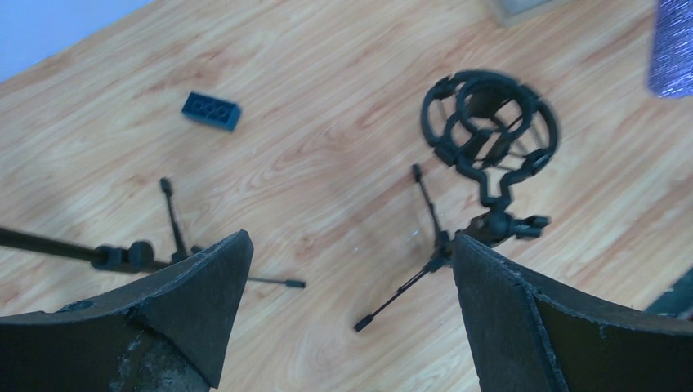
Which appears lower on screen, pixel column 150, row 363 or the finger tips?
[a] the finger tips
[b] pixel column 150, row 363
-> b
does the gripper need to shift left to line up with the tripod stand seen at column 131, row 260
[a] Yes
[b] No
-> a
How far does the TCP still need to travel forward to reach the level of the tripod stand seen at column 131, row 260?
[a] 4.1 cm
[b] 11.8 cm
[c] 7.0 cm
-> a
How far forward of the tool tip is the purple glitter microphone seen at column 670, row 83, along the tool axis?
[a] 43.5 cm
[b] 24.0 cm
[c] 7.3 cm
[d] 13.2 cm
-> d
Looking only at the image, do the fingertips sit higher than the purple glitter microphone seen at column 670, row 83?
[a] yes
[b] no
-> b
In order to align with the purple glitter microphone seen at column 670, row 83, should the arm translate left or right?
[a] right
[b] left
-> a
